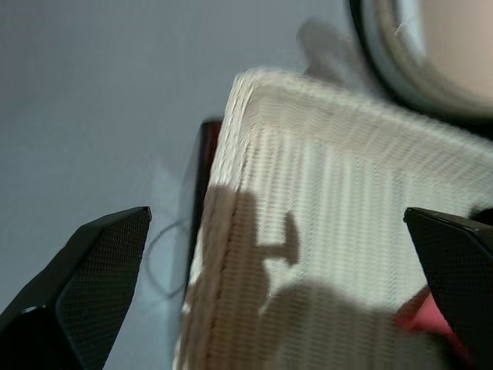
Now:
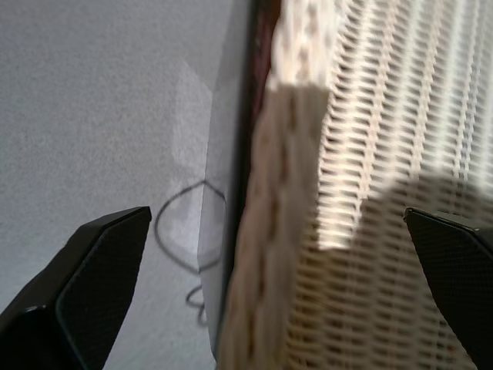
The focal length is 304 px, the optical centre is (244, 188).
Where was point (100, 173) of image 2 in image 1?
hidden
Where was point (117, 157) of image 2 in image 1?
hidden
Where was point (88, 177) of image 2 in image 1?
hidden
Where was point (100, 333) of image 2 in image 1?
on the gripper
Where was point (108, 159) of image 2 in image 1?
hidden
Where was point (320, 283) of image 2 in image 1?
[222, 344]
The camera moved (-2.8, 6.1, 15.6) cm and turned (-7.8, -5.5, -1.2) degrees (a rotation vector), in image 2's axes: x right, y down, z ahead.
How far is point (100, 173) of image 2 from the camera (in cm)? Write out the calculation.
In image 1: hidden, so can't triangulate
Estimated depth: about 51.0 cm
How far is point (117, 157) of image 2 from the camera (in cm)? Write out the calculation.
In image 1: hidden, so can't triangulate
Estimated depth: about 51.2 cm
